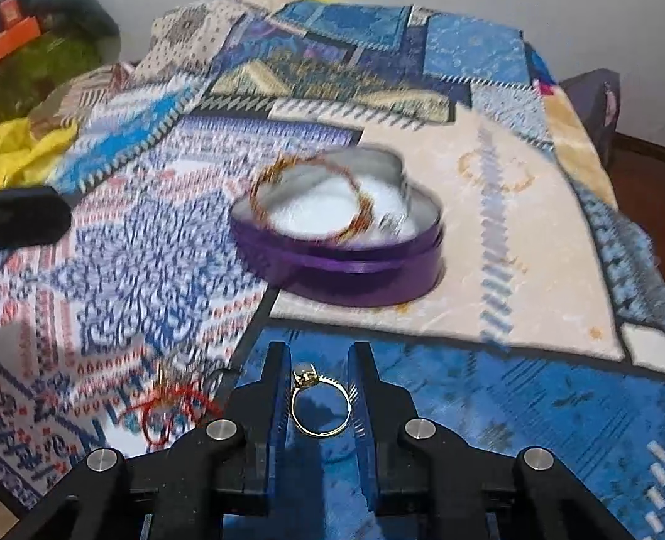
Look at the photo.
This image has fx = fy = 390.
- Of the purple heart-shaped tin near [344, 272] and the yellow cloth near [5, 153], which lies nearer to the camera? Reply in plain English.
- The purple heart-shaped tin is closer.
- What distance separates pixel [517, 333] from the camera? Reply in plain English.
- Looks like 14.8 cm.
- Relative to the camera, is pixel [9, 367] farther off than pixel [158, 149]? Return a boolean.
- False
